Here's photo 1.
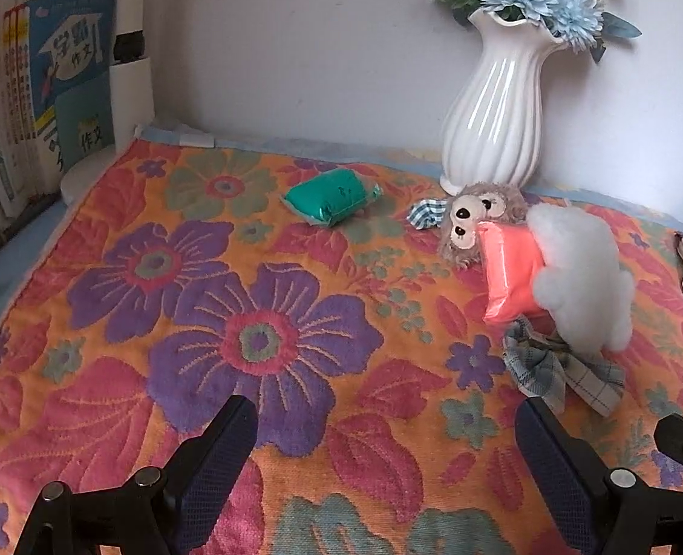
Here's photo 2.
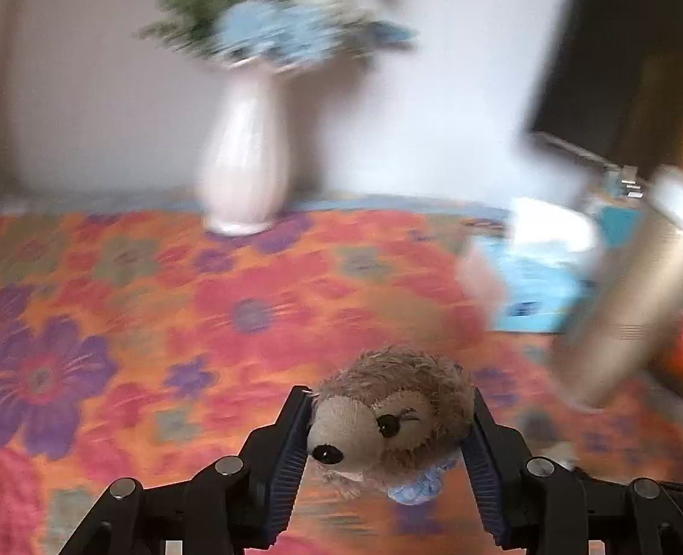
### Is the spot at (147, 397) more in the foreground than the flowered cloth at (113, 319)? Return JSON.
{"result": true}

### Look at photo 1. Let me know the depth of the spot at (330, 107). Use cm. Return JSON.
{"result_cm": 38.3}

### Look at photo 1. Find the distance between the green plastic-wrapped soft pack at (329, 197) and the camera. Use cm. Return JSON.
{"result_cm": 24.0}

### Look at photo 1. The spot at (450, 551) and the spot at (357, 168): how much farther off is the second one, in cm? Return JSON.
{"result_cm": 22.3}

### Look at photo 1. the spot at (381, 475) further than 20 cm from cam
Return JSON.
{"result": false}

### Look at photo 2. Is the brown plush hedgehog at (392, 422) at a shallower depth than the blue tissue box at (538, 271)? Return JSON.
{"result": true}

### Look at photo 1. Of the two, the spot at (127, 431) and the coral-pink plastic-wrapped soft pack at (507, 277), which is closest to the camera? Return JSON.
{"result": "spot at (127, 431)"}

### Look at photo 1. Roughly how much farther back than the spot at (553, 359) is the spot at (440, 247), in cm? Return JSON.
{"result_cm": 8.0}

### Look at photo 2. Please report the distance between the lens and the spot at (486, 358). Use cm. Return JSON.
{"result_cm": 27.6}

